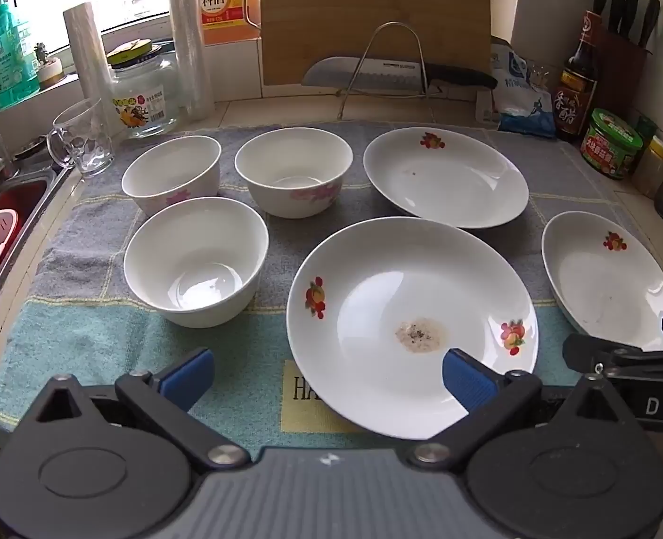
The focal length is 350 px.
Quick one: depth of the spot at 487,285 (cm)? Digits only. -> 26.2
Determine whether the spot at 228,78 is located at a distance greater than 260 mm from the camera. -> Yes
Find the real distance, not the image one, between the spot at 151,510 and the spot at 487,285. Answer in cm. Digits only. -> 27.0
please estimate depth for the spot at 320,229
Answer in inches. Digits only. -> 12.7
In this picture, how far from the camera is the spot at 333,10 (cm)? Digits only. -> 39.0
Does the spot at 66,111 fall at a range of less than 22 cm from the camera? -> No
